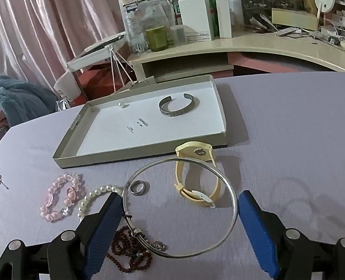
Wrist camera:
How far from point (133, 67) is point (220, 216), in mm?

Just about 662 mm.

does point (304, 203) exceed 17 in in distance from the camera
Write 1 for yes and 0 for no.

0

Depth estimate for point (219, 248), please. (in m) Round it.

Approximately 0.18 m.

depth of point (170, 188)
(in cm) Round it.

Looks like 25 cm.

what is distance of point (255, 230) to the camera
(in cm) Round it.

That's 8 cm.

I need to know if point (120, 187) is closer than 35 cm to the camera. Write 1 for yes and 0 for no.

1

